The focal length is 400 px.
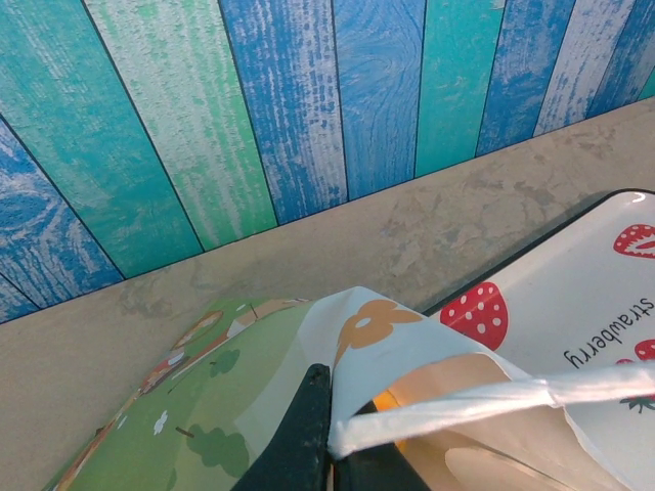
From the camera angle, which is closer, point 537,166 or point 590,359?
point 590,359

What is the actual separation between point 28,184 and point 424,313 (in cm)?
37.6

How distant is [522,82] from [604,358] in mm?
334

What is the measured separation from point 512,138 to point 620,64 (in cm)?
16.7

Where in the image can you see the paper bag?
(234,390)

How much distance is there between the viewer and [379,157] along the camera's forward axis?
0.48m

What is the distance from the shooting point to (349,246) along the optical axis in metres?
0.45

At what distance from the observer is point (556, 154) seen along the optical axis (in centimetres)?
51.4

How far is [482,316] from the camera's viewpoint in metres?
0.37

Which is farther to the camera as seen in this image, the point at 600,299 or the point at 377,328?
the point at 600,299

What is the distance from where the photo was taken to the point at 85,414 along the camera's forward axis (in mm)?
348

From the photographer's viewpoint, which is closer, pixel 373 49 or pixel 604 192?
pixel 373 49

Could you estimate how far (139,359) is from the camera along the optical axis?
378 mm

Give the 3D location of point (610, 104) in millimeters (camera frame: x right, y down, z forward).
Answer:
(411, -206, 577)

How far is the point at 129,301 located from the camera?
423 millimetres

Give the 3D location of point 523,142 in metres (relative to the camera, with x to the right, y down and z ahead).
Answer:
(0.262, -0.139, 0.535)

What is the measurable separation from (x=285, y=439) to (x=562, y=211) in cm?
48.1

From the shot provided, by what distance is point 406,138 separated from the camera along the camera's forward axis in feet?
1.58
